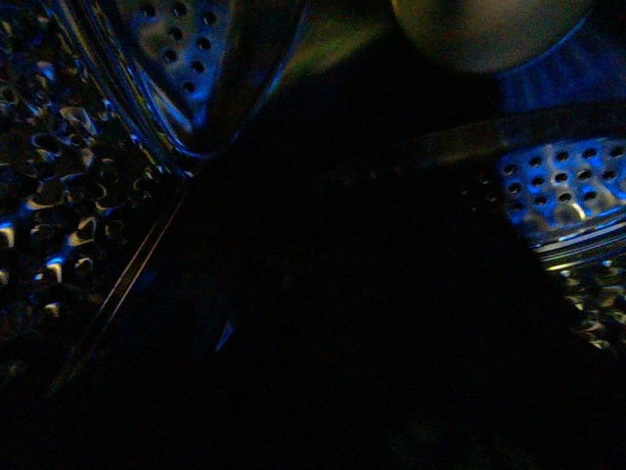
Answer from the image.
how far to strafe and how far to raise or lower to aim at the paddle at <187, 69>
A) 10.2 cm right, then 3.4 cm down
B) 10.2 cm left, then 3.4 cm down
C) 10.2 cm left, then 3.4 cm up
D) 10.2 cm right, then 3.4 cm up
C
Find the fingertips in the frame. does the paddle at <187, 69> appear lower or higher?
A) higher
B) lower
A
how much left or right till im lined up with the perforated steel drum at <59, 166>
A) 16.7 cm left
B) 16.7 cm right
A
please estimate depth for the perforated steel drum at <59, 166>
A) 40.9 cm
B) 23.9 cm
B
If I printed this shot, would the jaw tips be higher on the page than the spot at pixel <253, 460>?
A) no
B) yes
B
